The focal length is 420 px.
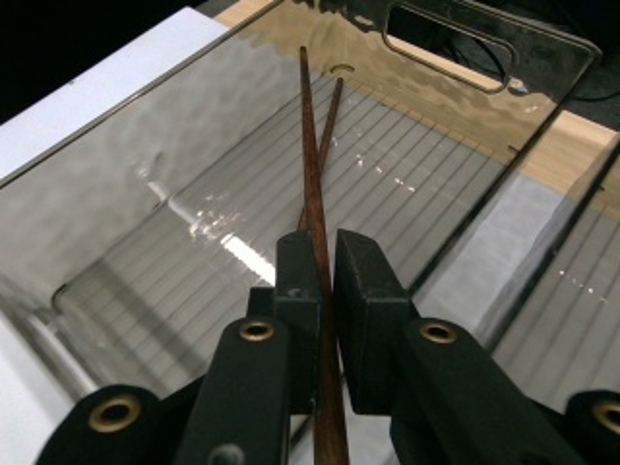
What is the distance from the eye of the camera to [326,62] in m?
0.310

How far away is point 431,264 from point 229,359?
0.331ft

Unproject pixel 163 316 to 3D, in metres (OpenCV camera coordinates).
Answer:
(-0.076, 0.044, 0.214)

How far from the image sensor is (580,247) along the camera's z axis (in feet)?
0.771

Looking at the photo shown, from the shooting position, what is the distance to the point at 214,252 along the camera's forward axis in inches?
9.14

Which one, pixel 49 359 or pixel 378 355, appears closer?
pixel 378 355

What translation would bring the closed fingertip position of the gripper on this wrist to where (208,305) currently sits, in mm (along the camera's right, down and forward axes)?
(-54, 31, 104)

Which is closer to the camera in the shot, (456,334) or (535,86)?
(456,334)

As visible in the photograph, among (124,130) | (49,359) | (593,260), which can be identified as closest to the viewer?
(49,359)

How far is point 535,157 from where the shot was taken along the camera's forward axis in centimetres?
25.6

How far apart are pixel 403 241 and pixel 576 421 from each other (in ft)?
0.592

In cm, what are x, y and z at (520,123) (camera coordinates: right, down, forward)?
(12.2, -6.4, 25.3)

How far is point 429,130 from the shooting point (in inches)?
10.93

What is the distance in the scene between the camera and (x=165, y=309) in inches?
8.49

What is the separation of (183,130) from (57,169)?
0.071 metres

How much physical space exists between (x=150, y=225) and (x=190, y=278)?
0.045 meters

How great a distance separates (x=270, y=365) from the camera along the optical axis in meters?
0.061

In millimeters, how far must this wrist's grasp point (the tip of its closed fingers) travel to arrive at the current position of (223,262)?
127

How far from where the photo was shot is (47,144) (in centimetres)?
28.0

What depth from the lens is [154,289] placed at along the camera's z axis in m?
0.221

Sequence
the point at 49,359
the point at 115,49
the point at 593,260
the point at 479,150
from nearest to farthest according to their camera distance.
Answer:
the point at 49,359 < the point at 593,260 < the point at 479,150 < the point at 115,49

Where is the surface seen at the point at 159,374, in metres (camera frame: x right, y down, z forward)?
(-0.073, 0.069, 0.198)

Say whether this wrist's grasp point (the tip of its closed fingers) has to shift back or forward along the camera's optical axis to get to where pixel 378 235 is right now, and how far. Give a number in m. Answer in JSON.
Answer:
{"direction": "forward", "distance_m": 0.124}

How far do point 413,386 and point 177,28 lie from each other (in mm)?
364

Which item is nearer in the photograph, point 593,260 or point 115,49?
point 593,260

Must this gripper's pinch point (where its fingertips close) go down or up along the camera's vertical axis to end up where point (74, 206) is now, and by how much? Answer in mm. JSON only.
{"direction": "up", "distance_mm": 19}

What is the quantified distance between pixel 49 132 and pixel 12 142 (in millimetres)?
26
